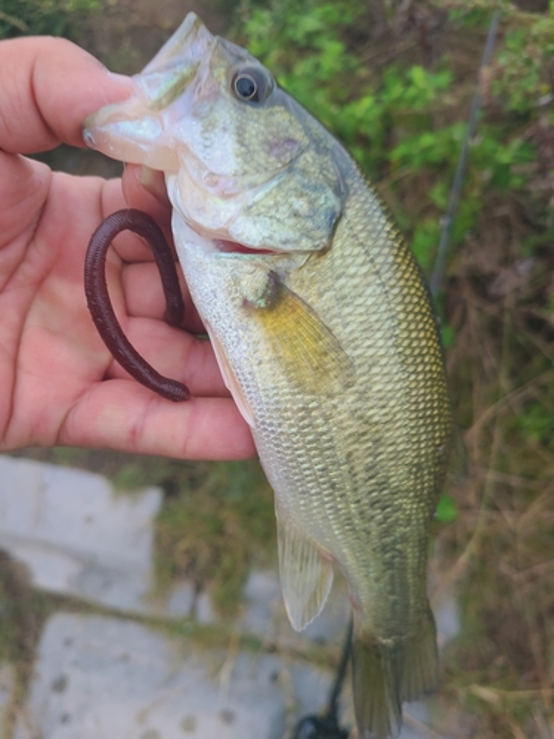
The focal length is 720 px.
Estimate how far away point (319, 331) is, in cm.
23.1
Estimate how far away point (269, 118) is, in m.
0.230
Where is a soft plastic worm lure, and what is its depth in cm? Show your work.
Location: (107, 308)
Edges: (117, 212), (151, 389)
Span in pixels = sqrt((151 - 117)^2 + (389 - 212)^2) = 180 px
Actual span ≈ 6.0 cm
Distance = focal length * actual span / span in pixels = 720 * 6.0 / 180 = 24.0 cm
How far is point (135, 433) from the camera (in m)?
0.272
